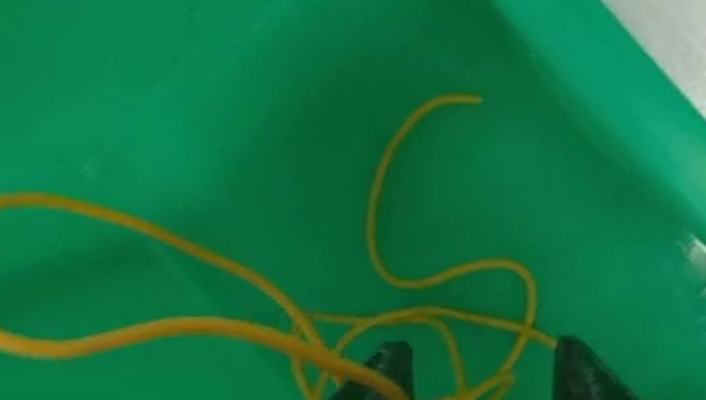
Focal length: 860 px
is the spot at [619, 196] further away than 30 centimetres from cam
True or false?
False
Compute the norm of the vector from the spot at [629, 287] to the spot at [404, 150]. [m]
Somewhere around 0.059 metres.
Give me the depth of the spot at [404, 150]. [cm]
19.2 centimetres.
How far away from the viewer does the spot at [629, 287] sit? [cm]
Close to 18.2 centimetres.
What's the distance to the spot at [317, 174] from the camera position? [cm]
Approximately 19.8 centimetres.
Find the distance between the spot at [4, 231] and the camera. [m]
It's about 0.170 metres away.
